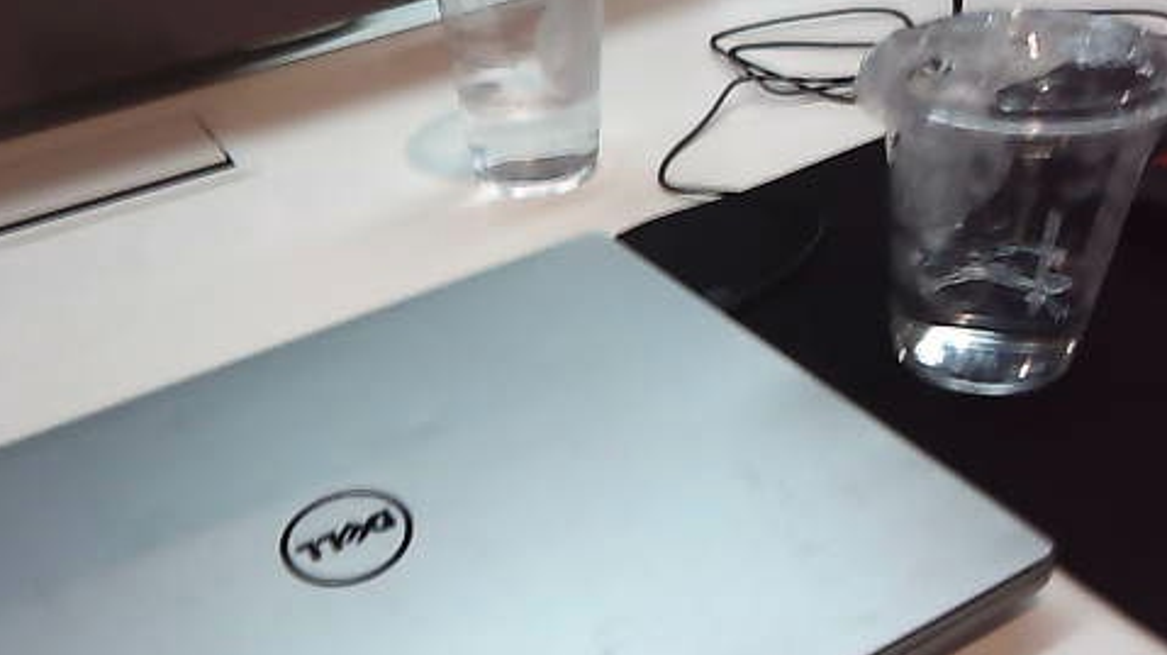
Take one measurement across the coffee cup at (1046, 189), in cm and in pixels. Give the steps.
Real size: about 11.8 cm
Opposite edges: (1023, 8), (1070, 363)
Size in pixels = sqrt((1070 - 1023)^2 + (363 - 8)^2) = 358 px
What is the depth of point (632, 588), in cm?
30.3
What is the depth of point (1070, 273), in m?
0.346
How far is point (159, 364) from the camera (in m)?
0.460
